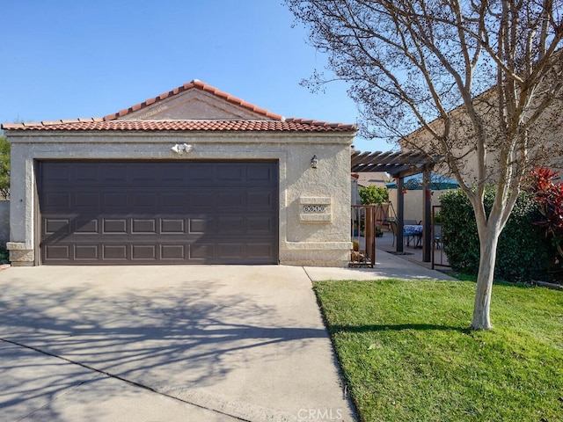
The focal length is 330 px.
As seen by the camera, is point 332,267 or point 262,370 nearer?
point 262,370

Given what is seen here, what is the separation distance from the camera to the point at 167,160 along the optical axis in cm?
808

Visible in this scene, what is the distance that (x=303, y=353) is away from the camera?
3.64m

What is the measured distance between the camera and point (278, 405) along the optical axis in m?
2.75

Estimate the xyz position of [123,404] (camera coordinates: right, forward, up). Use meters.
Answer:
(-1.30, 2.75, -1.60)

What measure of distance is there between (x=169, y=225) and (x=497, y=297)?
22.7ft

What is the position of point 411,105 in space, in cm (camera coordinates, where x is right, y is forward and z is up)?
(171, 439, 139)

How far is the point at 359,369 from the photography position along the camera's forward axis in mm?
3203

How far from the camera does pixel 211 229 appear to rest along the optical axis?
803 cm

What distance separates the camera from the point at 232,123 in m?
8.88

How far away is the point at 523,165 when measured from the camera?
371cm

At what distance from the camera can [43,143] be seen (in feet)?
26.1

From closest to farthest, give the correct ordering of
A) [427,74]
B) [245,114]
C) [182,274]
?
[427,74] → [182,274] → [245,114]

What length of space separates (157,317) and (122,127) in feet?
16.9

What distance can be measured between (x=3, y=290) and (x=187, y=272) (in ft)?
10.7

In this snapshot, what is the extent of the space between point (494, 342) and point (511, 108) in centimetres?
267

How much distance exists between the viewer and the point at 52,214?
315 inches

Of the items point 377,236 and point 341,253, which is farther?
point 377,236

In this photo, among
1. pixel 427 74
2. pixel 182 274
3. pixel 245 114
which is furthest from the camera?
pixel 245 114

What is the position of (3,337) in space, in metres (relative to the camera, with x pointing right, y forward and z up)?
(-3.39, 4.05, -1.54)

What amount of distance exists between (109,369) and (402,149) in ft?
16.4

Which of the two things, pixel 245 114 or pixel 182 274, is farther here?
pixel 245 114

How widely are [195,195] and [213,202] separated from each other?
18.1 inches
